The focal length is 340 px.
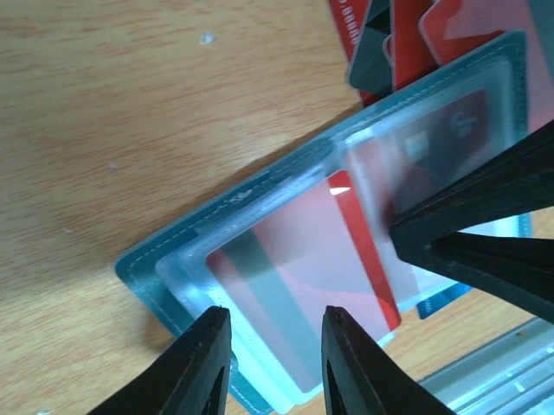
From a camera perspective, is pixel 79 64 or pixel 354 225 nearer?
pixel 79 64

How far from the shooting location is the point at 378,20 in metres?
0.11

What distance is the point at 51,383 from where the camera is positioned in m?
0.12

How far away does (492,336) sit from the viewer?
0.706 ft

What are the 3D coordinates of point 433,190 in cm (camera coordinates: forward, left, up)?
(13.1, -6.2, 0.6)

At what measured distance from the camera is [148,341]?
0.403 feet

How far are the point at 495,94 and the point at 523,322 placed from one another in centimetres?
18.0

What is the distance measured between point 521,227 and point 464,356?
0.10m

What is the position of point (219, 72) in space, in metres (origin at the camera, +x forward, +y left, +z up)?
(0.097, 0.016, 0.038)

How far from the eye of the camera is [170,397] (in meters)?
0.05

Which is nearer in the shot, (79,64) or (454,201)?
(79,64)

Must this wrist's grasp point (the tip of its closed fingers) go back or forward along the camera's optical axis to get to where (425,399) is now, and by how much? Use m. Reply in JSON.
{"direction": "back", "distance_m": 0.043}

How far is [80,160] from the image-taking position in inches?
3.64

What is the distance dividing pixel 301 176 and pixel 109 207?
2.31 inches

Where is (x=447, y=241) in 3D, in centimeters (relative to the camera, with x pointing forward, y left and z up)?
(12.3, -6.3, -1.3)

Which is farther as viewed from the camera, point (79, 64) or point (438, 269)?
point (438, 269)

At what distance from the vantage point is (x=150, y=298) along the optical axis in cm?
11.5

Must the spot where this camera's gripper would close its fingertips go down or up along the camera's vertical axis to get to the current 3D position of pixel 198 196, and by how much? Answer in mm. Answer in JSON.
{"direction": "up", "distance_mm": 36}

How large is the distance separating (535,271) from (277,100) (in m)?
0.10

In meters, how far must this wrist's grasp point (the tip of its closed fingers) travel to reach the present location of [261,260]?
0.02

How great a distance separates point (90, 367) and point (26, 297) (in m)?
0.04

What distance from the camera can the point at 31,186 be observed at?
91 millimetres

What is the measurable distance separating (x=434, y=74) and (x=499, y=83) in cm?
2.4

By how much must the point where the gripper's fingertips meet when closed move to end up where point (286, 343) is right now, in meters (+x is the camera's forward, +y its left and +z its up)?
(0.032, -0.004, -0.018)

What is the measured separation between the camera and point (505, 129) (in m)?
0.12
